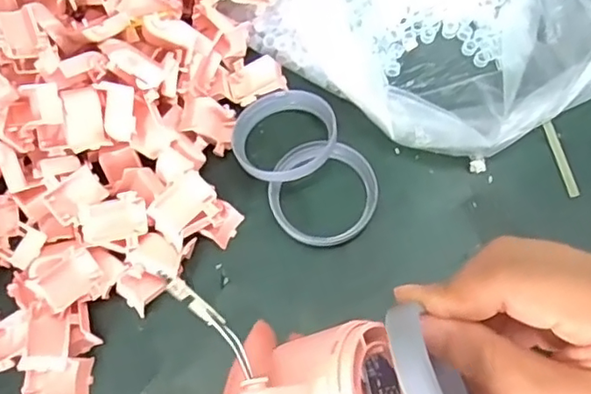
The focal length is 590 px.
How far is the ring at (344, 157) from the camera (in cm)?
32.3
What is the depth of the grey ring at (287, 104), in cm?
33.0
